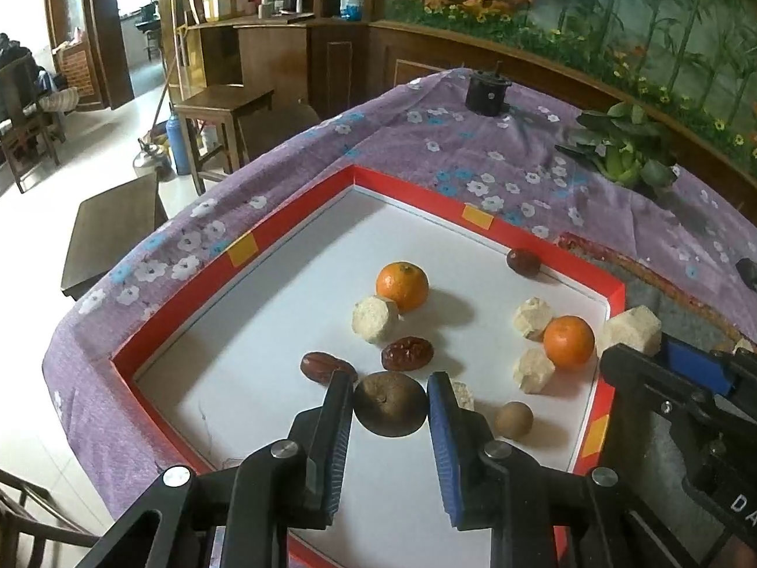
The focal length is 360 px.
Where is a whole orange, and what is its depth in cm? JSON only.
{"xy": [400, 282], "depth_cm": 22.0}
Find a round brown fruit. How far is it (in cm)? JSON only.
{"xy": [391, 402], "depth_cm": 11.5}
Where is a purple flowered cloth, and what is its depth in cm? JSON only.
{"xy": [420, 135], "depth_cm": 42.0}
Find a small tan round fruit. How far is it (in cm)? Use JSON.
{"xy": [516, 418], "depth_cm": 17.2}
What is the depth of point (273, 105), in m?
1.356
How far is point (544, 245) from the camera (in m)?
0.263
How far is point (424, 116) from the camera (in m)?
0.456
